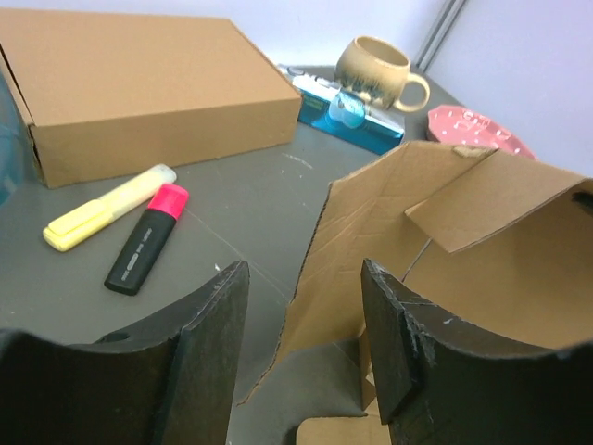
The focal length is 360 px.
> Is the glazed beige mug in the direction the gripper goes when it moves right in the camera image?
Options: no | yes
yes
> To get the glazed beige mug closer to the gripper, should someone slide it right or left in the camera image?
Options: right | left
left
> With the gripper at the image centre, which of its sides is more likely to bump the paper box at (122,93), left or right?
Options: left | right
left
